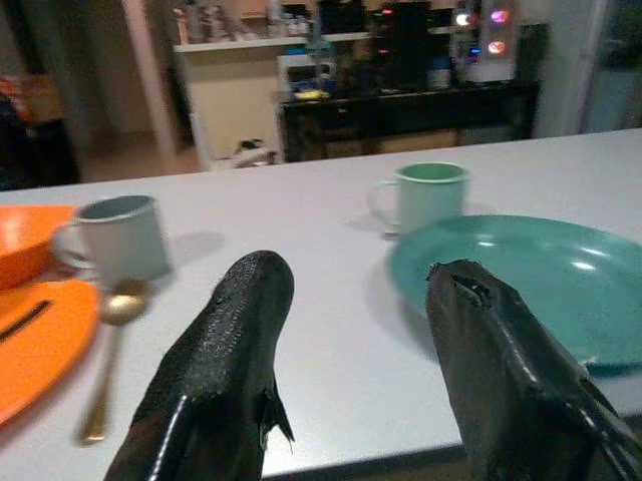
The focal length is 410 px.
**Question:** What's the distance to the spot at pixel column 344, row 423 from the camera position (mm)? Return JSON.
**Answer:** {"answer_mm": 248}

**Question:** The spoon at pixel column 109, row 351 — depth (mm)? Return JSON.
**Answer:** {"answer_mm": 321}

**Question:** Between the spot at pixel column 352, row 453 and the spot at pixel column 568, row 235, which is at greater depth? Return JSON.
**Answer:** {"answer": "spot at pixel column 568, row 235"}

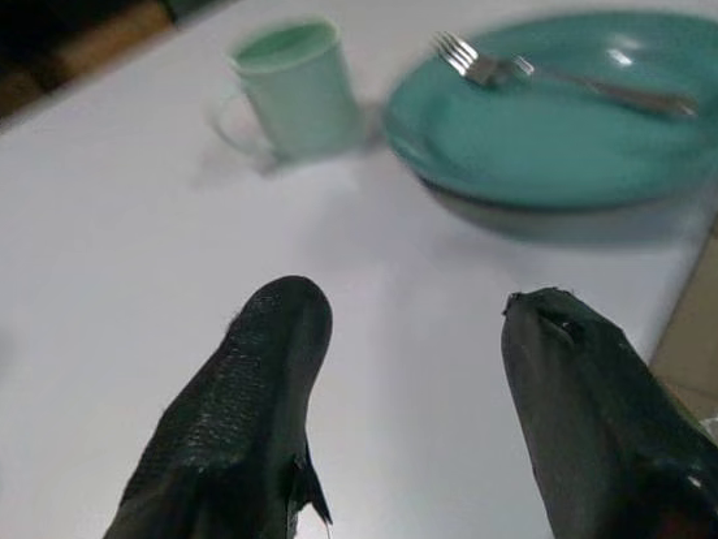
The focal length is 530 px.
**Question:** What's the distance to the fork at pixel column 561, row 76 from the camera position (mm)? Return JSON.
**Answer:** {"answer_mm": 358}

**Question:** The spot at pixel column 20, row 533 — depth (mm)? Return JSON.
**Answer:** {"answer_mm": 232}

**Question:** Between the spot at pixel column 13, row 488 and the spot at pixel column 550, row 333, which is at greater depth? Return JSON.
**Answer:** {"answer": "spot at pixel column 13, row 488"}

